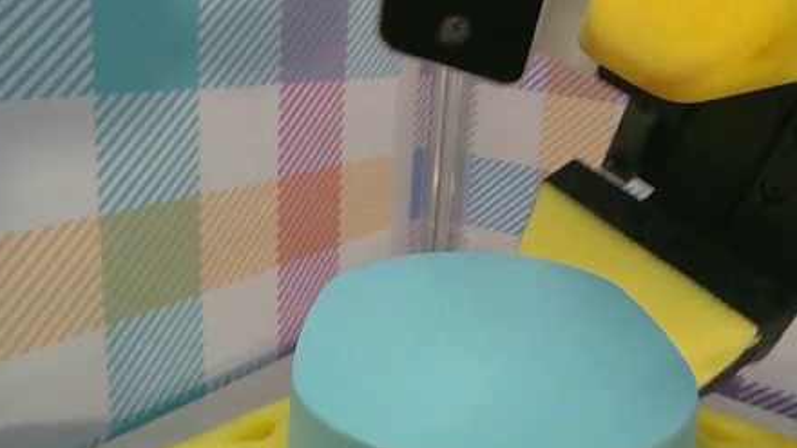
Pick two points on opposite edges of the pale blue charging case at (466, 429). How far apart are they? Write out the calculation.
Physical size ≈ 3.3 cm
Edges: (290, 429), (694, 429)
Size in the image = 694 - 290 = 404 px
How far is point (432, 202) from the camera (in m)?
0.89
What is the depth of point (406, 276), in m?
0.08
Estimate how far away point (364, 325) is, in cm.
6.8
